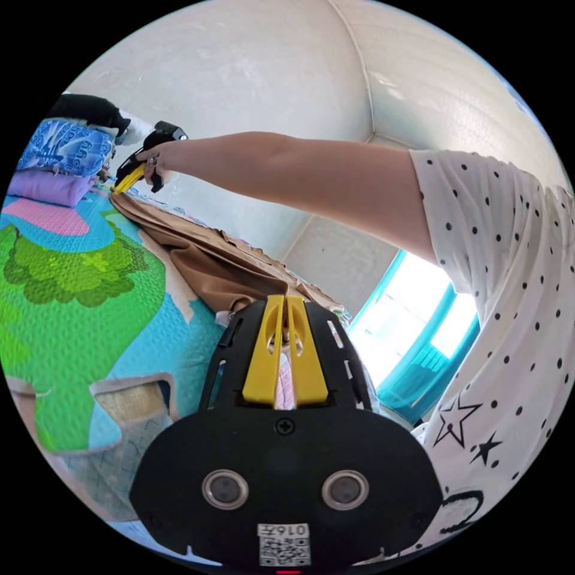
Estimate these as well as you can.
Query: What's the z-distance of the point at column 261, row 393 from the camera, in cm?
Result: 6 cm
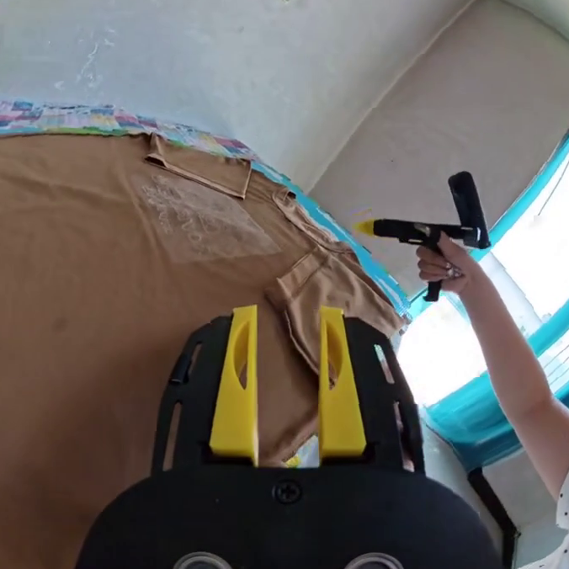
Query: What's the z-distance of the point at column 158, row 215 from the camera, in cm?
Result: 28 cm
